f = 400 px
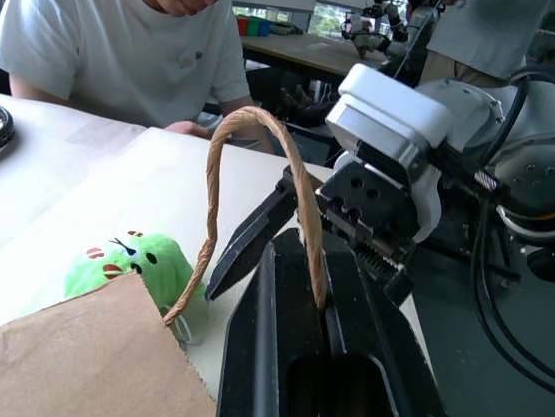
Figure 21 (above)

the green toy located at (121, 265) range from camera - 249 mm
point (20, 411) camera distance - 113 mm
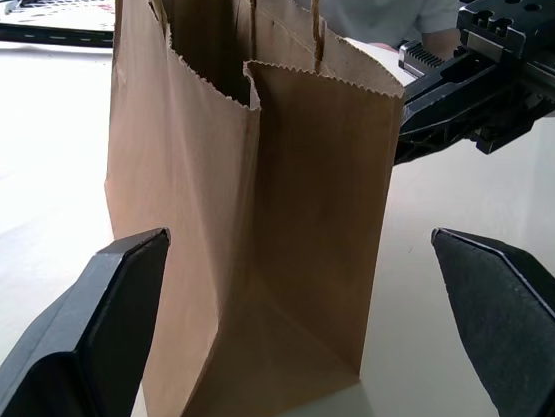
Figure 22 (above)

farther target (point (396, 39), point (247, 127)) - point (396, 39)
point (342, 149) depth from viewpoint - 113 mm
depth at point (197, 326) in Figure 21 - 281 mm
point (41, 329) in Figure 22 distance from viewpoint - 61 mm
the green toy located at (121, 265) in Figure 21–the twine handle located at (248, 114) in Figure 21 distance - 186 mm
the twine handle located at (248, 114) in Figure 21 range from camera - 98 mm
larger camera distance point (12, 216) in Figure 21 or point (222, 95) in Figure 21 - point (222, 95) in Figure 21
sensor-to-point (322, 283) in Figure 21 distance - 69 mm
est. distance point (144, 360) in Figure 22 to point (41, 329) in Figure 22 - 27 mm
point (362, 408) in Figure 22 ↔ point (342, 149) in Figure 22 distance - 108 mm
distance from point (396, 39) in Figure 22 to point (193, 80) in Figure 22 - 903 mm
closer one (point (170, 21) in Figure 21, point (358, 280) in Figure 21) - point (358, 280) in Figure 21
